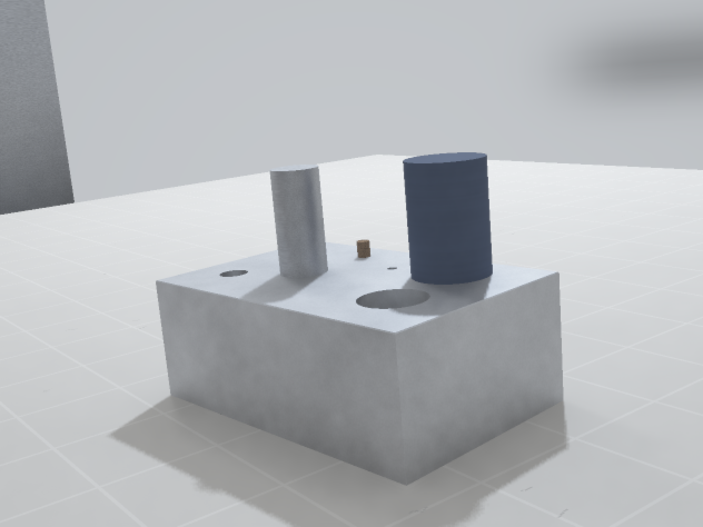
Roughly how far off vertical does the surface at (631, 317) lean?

90 degrees

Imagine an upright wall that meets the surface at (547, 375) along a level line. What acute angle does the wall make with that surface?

0 degrees

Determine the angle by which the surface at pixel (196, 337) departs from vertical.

0 degrees

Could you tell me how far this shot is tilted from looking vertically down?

77 degrees

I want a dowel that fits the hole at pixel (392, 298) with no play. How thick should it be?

3.3 cm

